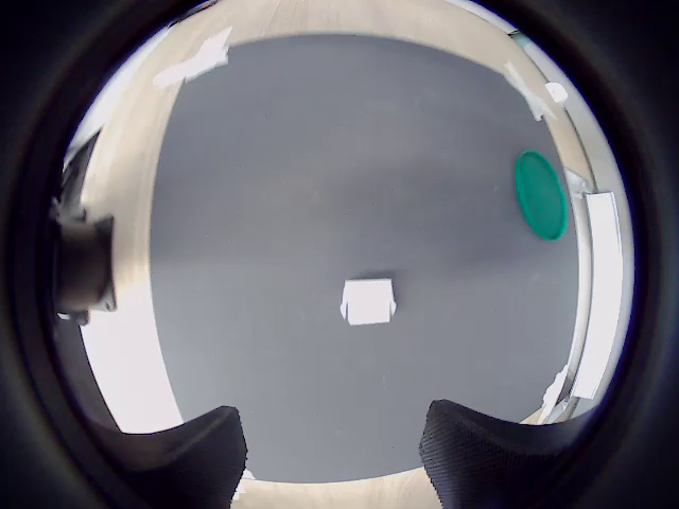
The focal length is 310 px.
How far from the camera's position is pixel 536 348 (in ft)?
0.641

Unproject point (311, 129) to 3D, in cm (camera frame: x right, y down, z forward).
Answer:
(-2.0, -8.5, 17.3)

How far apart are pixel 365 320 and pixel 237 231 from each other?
0.293 feet

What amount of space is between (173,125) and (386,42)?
19.6 centimetres

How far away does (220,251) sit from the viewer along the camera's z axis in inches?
6.45

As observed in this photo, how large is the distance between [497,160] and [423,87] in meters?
0.083

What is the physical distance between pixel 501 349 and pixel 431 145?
16.0cm

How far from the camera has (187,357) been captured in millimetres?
158

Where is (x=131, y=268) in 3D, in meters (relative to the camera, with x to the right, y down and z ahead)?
(-0.149, 0.004, 0.153)

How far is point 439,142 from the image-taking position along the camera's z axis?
0.607 ft

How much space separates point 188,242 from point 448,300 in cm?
16.7

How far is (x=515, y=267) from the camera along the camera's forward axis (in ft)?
0.627

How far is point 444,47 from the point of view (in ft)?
0.639

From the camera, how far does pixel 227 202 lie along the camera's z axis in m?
0.165

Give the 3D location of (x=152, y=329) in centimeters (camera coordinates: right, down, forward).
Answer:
(-13.0, 4.5, 15.5)

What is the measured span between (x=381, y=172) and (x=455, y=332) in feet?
0.375

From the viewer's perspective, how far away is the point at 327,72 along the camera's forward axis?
0.577 ft

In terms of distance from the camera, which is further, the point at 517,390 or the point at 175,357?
the point at 517,390

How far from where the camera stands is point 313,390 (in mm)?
169
